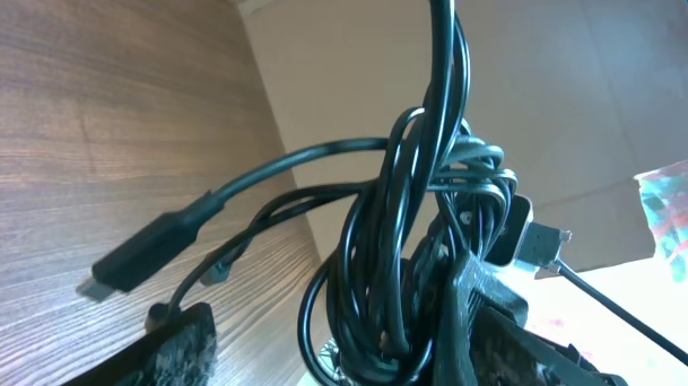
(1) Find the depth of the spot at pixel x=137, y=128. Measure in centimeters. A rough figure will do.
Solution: approx. 50 centimetres
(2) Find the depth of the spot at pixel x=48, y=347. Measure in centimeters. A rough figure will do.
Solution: approx. 33 centimetres
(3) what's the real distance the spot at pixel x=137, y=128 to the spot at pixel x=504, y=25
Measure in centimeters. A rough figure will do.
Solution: approx. 67 centimetres
